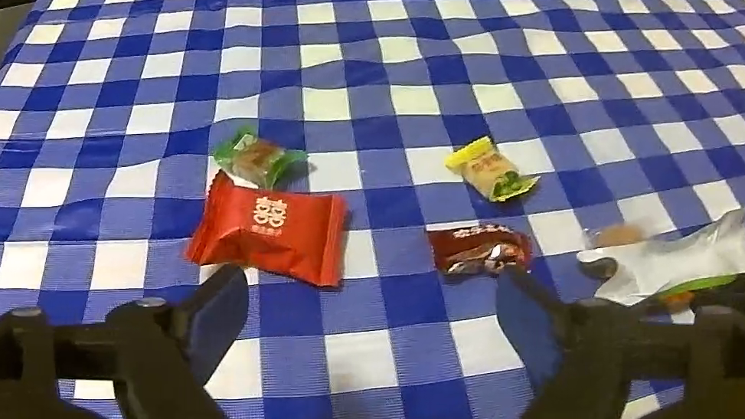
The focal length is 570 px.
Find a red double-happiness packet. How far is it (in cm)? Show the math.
Location: (289, 234)
Endpoints: (202, 216), (341, 242)
Span in pixels = √((341 - 202)² + (242 - 216)²) = 141 px
Real span ≈ 6.4 cm
Distance from the camera = focal length × real span / span in pixels = 570 × 6.4 / 141 = 25.9 cm
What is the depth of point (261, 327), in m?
0.23
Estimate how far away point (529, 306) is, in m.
0.11
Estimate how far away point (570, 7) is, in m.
0.45
